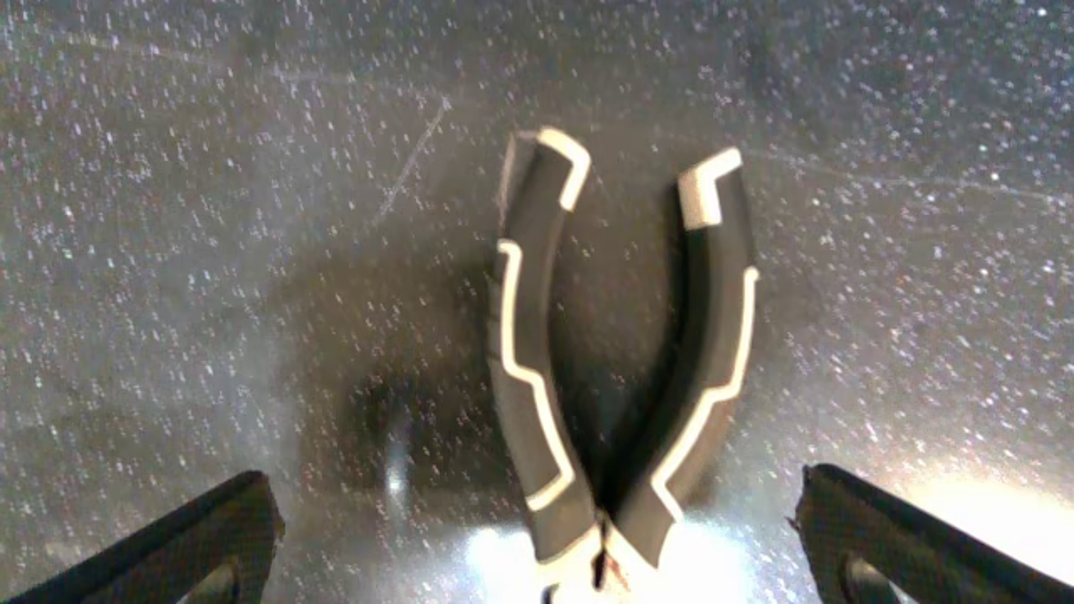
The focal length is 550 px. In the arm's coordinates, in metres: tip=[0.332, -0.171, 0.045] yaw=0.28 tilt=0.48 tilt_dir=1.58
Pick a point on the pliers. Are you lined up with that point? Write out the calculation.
Pliers: at (579, 531)
Spot straight below the gripper: (519, 473)
Offset right in the picture ≈ 0.013 m
Offset up in the picture ≈ -0.012 m
Picture right, in the arm's axes = (cos(yaw), sin(yaw)) = (cos(0.28), sin(0.28)) = (0.961, 0.276)
Picture up, in the arm's axes = (-sin(yaw), cos(yaw)) = (-0.276, 0.961)
Move = offset right · picture right + offset up · picture up = 0.013 · (0.961, 0.276) + (-0.012) · (-0.276, 0.961) = (0.016, -0.008) m
Goal = tip + move = (0.332, -0.171) + (0.016, -0.008) = (0.348, -0.179) m
Length of the move = √(0.016² + (-0.008)²) = 0.018 m
Lined up (within 0.02 m)? 0.018 < 0.02, so yes
